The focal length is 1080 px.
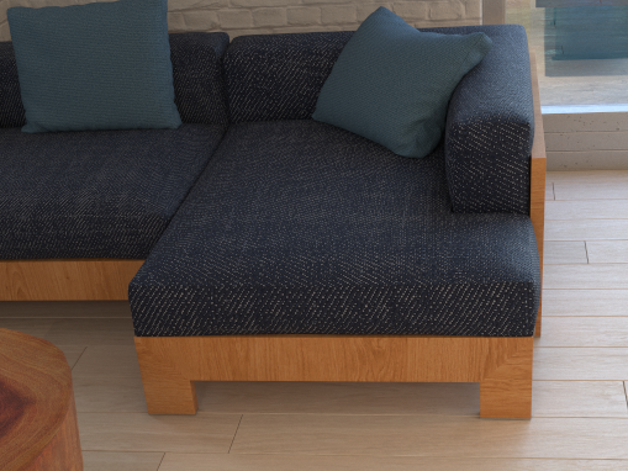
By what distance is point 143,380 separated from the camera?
2.77 metres

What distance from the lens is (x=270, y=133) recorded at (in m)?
3.51

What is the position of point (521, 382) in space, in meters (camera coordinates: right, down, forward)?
(0.51, 0.36, 2.61)

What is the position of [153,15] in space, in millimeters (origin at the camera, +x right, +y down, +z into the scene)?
(-511, -695, 3567)

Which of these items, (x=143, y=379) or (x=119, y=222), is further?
(x=119, y=222)

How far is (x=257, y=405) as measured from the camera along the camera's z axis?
2.82 meters

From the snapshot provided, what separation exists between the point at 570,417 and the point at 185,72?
1801 mm

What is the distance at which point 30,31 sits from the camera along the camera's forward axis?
3.63 m

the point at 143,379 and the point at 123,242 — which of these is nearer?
the point at 143,379

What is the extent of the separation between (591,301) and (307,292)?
3.39 feet

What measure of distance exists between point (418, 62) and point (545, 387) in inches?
41.6

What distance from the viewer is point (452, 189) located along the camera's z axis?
9.53 feet

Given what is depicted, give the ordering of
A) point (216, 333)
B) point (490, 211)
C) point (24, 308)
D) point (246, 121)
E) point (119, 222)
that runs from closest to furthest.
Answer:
point (216, 333), point (490, 211), point (119, 222), point (24, 308), point (246, 121)

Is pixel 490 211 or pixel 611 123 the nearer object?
pixel 490 211

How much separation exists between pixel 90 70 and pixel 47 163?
1.24 feet

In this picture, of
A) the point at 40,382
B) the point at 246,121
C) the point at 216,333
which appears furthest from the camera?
the point at 246,121

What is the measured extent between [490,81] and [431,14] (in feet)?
3.18

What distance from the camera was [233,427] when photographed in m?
2.73

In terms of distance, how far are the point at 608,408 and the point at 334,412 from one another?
2.29 ft

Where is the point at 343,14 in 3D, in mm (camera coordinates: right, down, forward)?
(109, -792, 4015)

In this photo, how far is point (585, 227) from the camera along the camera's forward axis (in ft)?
12.1

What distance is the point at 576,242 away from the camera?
141 inches

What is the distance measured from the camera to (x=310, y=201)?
2.96 m
